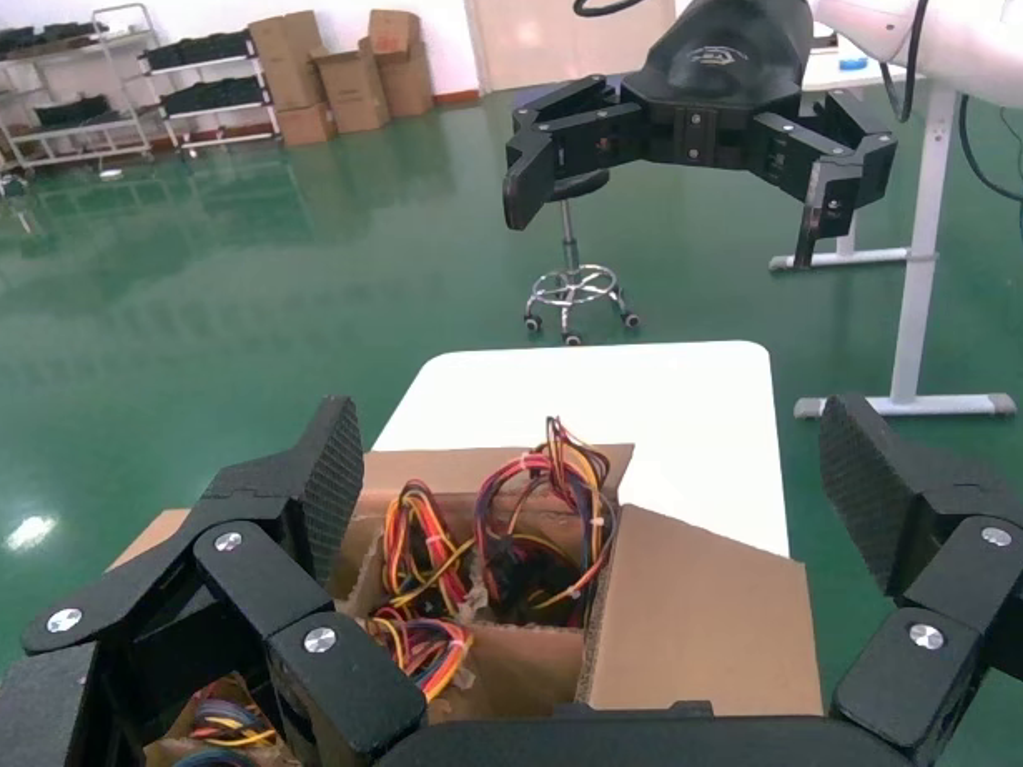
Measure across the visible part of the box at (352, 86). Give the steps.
True size ≈ 38.7 cm
Edges: (326, 95), (379, 78)
Size in pixels = √((379 - 326)² + (95 - 78)²) = 56 px
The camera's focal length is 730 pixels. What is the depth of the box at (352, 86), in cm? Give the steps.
Distance = focal length · true size / size in pixels = 730 · 38.7 / 56 = 504.5 cm
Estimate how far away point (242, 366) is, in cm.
267.0
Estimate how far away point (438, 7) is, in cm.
505.9
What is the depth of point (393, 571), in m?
0.458
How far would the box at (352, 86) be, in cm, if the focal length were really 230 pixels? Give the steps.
Distance = focal length · true size / size in pixels = 230 · 38.7 / 56 = 158.9 cm
